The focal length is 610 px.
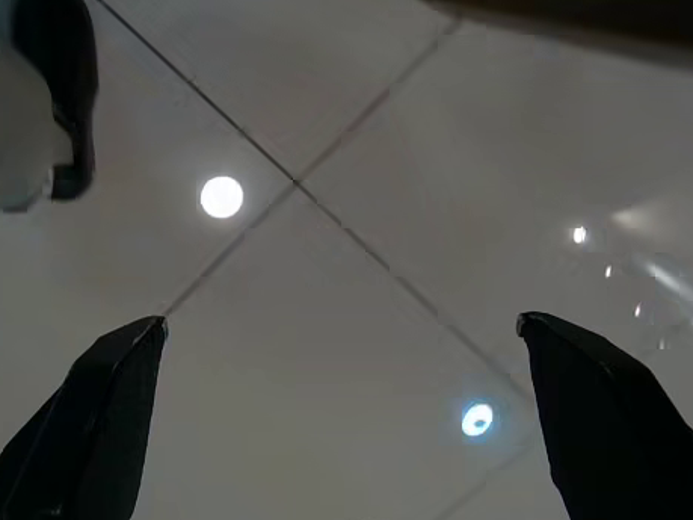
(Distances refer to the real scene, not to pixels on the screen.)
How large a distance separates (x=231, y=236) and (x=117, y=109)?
0.185 meters

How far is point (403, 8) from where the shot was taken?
0.603 m

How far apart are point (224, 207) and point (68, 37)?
229 mm

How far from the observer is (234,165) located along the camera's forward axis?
2.101 feet

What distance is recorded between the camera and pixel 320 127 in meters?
0.643

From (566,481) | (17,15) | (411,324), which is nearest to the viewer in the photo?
(566,481)

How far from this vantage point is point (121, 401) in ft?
0.277

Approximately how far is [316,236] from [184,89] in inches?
8.81

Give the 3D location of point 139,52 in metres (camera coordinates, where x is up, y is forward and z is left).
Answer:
(0.199, 0.564, 0.198)

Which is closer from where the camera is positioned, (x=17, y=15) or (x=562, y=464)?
(x=562, y=464)

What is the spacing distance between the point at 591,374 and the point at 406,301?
69.6cm

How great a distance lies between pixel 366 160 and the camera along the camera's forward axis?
2.215 ft

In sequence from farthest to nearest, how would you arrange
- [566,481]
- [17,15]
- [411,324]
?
[411,324]
[17,15]
[566,481]

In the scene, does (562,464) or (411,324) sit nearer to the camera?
(562,464)

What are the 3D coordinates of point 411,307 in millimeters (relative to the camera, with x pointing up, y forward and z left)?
(-60, 792, -81)

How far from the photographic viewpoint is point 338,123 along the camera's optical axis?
2.117ft

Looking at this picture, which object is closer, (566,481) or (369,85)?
(566,481)

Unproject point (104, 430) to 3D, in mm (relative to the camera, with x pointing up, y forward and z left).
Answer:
(-22, 77, 31)

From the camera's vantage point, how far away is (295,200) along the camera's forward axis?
68.5 cm

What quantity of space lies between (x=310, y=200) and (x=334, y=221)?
0.040 m

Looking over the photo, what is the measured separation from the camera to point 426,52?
0.631 metres

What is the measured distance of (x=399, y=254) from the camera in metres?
0.750

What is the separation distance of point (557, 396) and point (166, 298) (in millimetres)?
637
